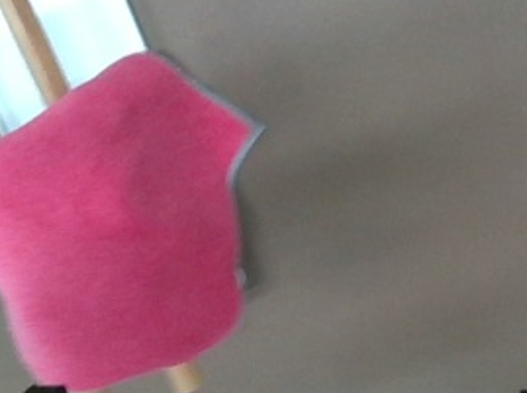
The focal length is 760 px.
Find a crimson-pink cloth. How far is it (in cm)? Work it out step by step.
Position in the image: (96, 216)
Edge pixels: (66, 96), (195, 355)
Size in pixels = √((195 - 66)² + (355 - 96)²) = 289 px
Actual size ≈ 15.9 cm
Depth = focal length × actual size / size in pixels = 760 × 15.9 / 289 = 41.8 cm
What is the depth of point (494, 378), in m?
0.560
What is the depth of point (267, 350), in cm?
53.8
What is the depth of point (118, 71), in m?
0.413
